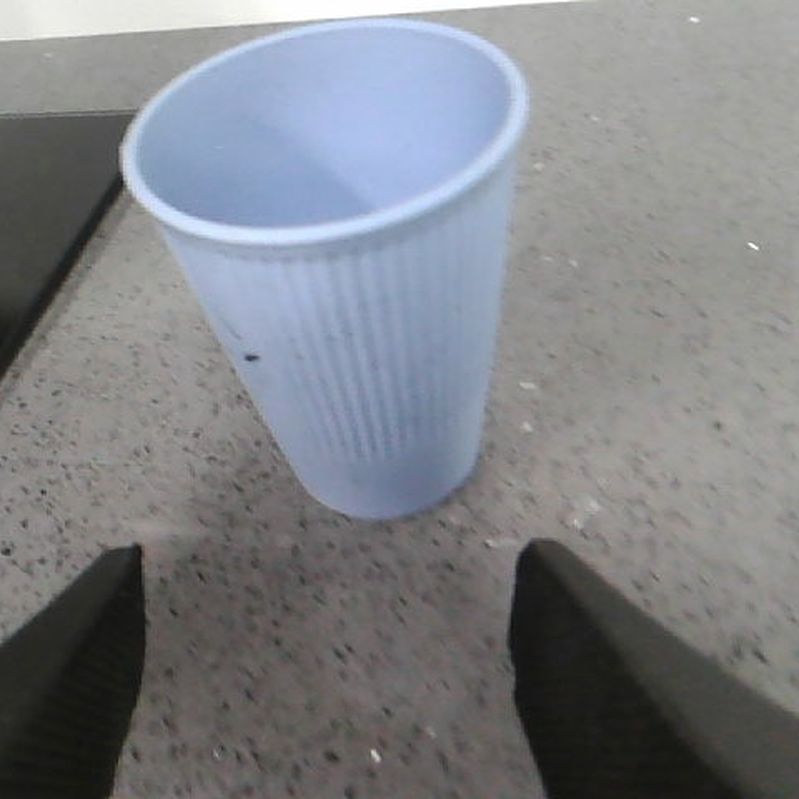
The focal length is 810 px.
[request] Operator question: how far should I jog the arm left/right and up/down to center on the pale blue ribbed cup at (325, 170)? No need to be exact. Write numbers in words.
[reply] Zero centimetres left, five centimetres up.
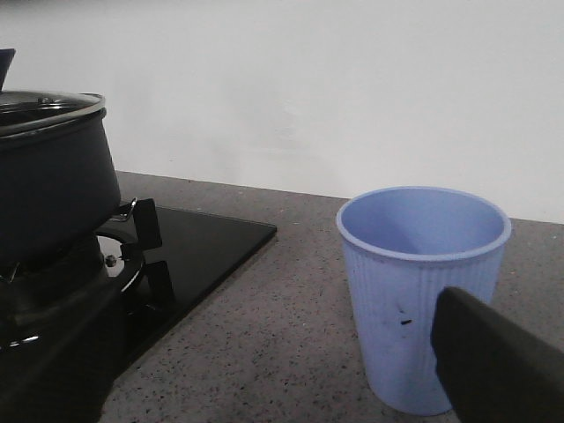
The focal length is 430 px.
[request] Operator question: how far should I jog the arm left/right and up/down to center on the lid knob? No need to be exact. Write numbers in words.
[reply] Twenty centimetres left, six centimetres up.
